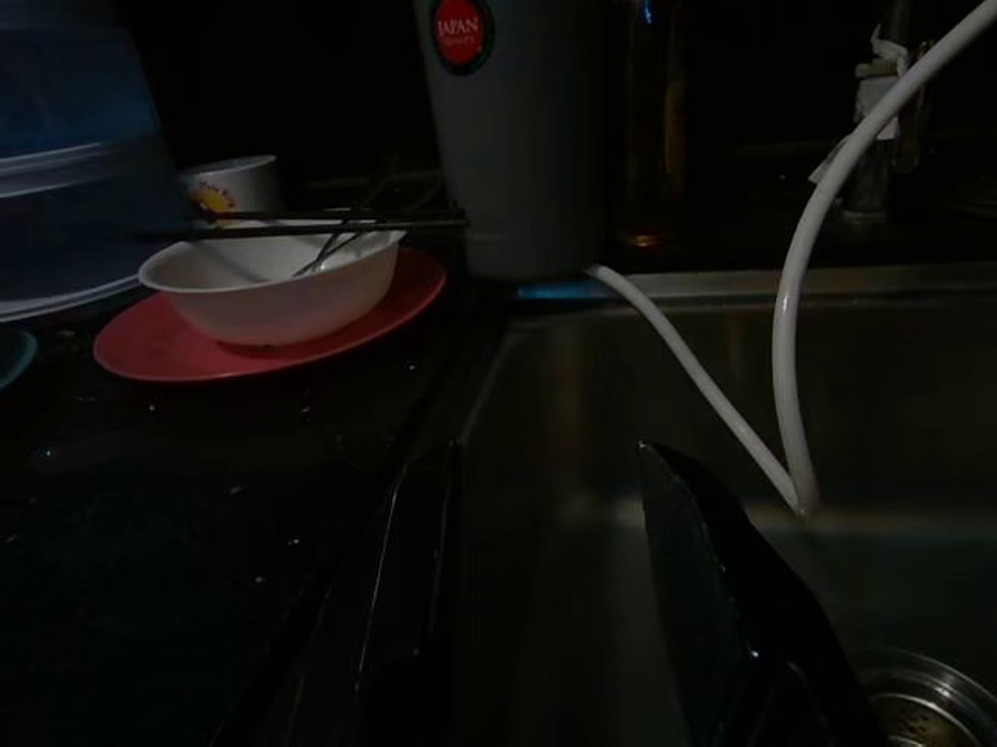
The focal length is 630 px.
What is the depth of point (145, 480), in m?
0.274
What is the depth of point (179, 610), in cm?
20.3
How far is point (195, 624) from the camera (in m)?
0.197
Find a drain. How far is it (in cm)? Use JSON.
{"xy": [926, 704], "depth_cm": 39.1}
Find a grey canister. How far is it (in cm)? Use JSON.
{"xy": [514, 66], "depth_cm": 37.7}
